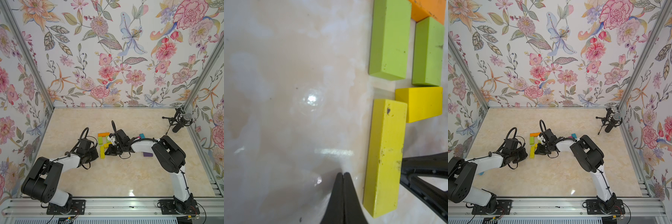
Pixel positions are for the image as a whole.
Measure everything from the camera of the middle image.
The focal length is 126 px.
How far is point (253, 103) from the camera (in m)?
0.069
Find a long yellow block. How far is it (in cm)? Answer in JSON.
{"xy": [384, 155], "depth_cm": 9.6}
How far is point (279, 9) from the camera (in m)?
0.072
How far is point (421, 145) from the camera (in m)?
0.151
